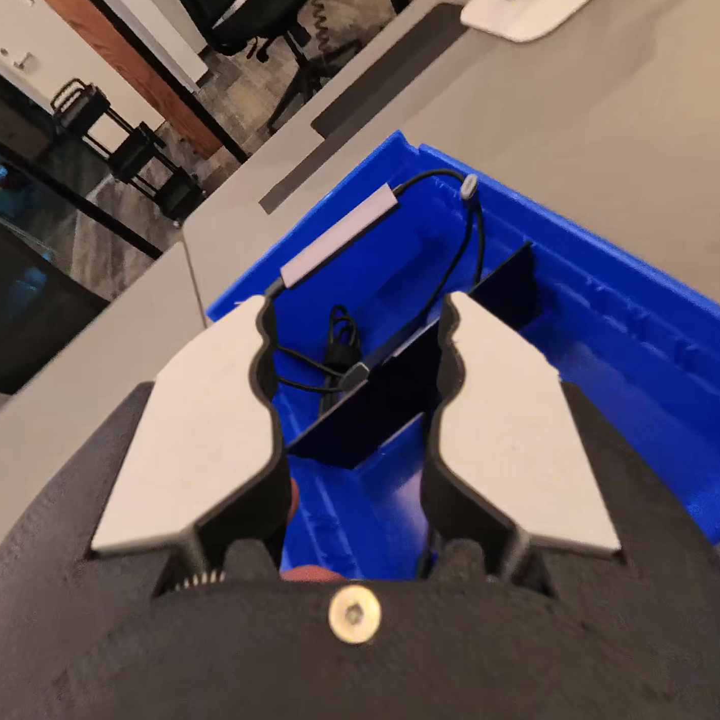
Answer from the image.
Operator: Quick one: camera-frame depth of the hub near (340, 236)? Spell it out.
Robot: Two hundred eighty-nine millimetres.
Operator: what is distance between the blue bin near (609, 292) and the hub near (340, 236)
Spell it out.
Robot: One hundred seventy-three millimetres.
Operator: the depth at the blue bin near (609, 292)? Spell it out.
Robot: One hundred ninety-nine millimetres.
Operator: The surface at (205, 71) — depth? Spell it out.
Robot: Three thousand three hundred thirty millimetres.
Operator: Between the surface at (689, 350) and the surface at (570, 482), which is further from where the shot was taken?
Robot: The surface at (689, 350).
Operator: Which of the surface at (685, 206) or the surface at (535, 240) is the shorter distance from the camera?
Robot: The surface at (535, 240).
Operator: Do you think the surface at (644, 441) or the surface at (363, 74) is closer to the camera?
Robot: The surface at (644, 441).
